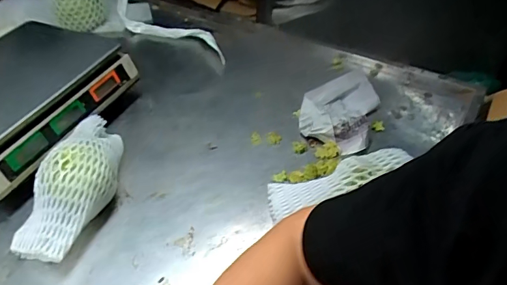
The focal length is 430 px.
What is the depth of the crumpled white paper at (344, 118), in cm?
77.6
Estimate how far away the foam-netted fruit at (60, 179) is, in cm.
62.2
